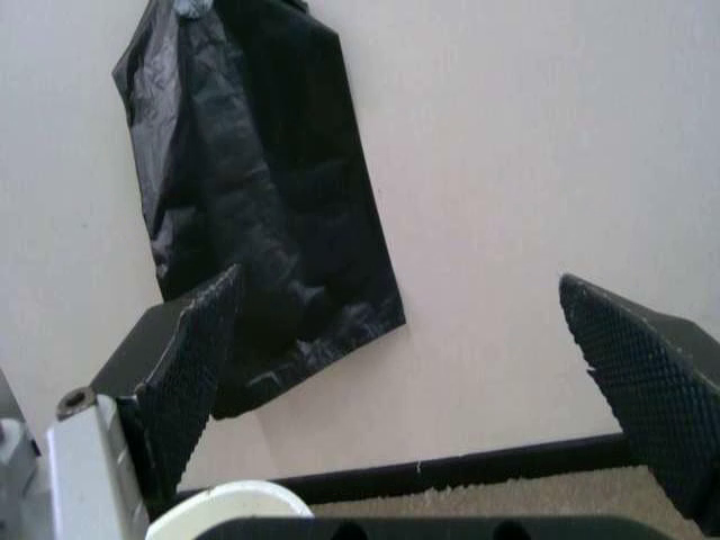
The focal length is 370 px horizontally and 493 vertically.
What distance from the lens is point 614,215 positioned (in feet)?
1.73

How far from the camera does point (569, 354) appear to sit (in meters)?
0.59

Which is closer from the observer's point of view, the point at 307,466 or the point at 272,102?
the point at 272,102

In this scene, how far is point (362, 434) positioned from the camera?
67.4 cm

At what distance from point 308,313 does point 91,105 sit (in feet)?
1.33

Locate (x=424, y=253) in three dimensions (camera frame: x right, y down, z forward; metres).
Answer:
(0.109, -0.020, 0.570)

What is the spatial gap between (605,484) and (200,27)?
0.83m

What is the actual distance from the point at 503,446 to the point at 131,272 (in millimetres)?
692

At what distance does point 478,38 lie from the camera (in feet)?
1.59

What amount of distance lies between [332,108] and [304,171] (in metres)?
0.08

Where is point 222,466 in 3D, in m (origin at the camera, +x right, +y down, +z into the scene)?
(-0.263, 0.291, 0.727)

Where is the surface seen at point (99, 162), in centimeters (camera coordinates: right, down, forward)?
(-40.4, -12.9, 57.8)

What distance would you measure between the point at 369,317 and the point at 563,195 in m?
0.32

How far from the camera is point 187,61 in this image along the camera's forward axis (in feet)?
1.56

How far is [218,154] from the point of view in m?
0.49

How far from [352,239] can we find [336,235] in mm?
24

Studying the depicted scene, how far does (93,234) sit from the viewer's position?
0.61 m

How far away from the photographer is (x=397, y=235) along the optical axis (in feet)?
1.86

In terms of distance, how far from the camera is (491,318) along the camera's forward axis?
23.21 inches
